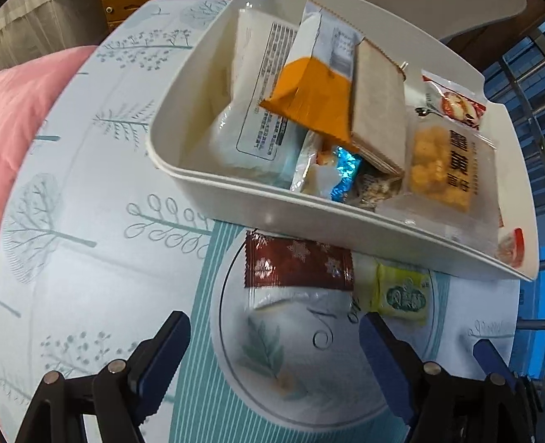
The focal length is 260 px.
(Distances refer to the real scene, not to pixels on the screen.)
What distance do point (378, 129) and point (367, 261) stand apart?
104 millimetres

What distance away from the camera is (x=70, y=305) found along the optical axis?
0.151 meters

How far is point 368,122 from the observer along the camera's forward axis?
15.8 cm

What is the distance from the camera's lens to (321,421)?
0.535 ft

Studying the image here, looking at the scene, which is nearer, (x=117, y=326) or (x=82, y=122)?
(x=117, y=326)

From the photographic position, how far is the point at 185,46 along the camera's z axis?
23.6 cm

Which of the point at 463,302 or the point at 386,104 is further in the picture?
the point at 463,302

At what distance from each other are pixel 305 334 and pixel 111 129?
0.250 meters

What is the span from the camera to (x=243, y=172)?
196 millimetres

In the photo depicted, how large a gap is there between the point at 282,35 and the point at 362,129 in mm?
92

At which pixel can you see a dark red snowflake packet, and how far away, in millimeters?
(298, 263), 181 millimeters

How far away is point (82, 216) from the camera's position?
0.171 meters

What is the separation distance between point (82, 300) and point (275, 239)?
164 mm

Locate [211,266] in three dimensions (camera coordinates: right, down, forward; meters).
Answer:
(-0.045, 0.033, 0.181)

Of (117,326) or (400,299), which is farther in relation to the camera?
(400,299)

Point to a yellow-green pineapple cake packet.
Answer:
(400, 297)

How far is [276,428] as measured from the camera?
15.6cm

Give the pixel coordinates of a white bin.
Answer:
[274, 212]

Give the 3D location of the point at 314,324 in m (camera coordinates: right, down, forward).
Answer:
(0.032, 0.079, 0.183)

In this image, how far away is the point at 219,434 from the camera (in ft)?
0.481
